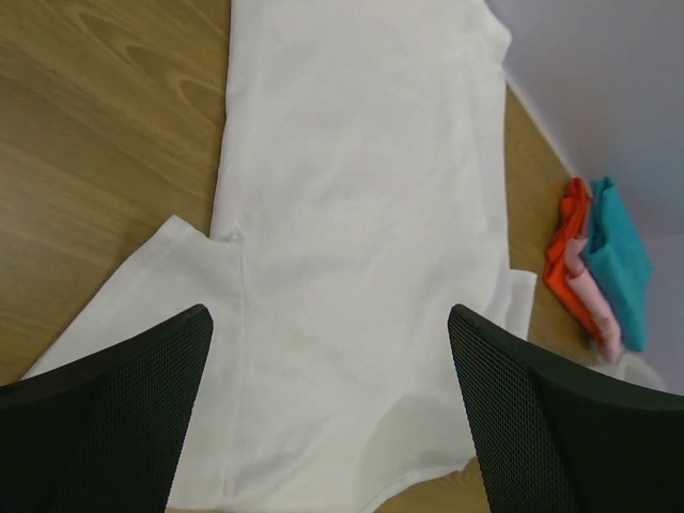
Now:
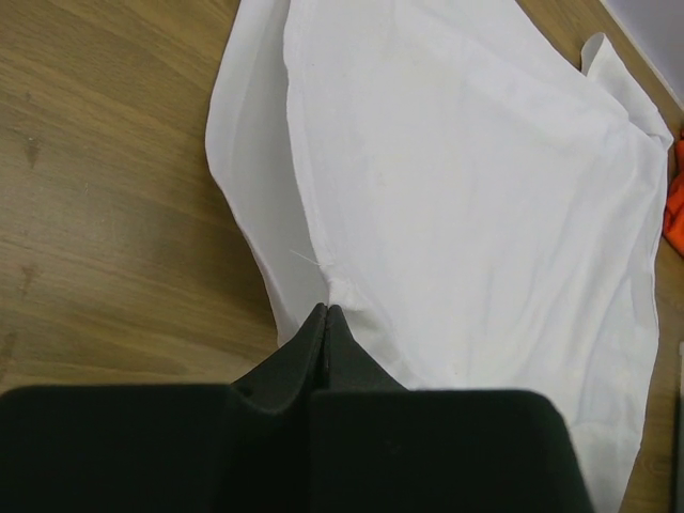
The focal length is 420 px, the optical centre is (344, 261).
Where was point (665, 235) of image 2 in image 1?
[544, 281]
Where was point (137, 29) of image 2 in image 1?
[30, 72]
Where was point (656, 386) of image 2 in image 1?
hidden
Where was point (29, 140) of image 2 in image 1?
out of view
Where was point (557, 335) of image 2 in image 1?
[438, 370]
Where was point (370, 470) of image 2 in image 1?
on the gripper
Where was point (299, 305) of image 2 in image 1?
hidden
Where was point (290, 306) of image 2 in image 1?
hidden
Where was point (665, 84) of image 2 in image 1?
[554, 149]
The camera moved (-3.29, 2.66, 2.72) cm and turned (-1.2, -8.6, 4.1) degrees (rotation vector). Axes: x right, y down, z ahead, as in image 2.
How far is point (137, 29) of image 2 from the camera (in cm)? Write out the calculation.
Match in image 1: (30, 72)
Lens distortion: small
With the camera's turn undone = (30, 72) rotated by (1.2, 8.6, -4.1) degrees = (105, 99)
Parallax in y = 99 - 29 = 70 px
Pixels from centre = 99 - 261 = -162 px
Depth = (focal length · move down - pixels from centre · move ahead) / parallax = (420 · 2.66 - (-162) · 2.72) / 70 = (1117.2 - (-440.64)) / 70 = 1557.84 / 70 = 22.3 cm
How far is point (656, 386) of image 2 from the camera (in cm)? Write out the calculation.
Match in image 1: hidden, so can't triangulate
Depth ≈ 52.6 cm
